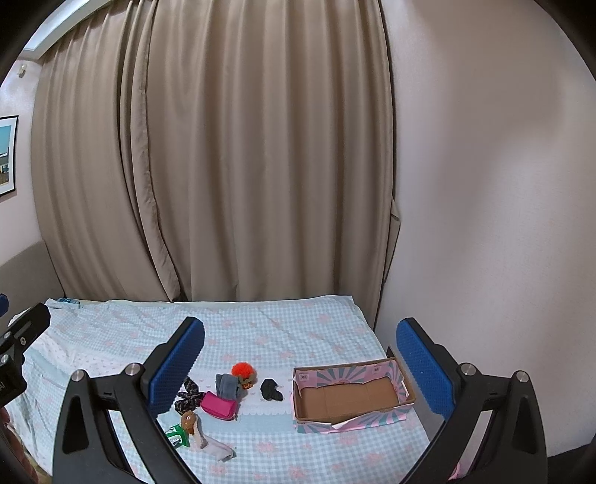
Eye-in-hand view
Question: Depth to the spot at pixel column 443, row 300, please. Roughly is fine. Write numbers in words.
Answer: sixty-five centimetres

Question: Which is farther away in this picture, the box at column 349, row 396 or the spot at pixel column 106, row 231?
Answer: the spot at pixel column 106, row 231

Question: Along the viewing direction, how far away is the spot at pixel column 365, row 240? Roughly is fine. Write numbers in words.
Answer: one hundred five centimetres

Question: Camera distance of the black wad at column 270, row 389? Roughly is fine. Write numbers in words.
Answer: sixty-two centimetres

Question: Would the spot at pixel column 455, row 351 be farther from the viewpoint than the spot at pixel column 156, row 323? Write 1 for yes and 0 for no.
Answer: 0

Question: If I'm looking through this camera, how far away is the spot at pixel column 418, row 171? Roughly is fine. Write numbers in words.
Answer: seventy-three centimetres

